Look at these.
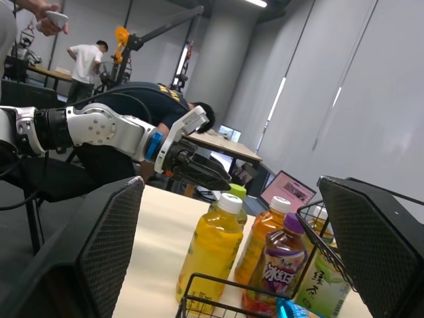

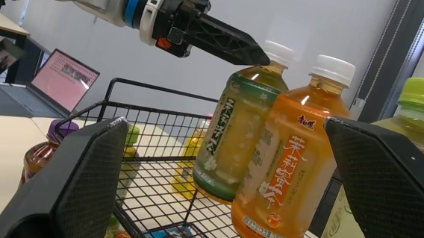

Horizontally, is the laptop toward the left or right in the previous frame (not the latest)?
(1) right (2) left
1
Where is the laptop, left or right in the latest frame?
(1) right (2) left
2
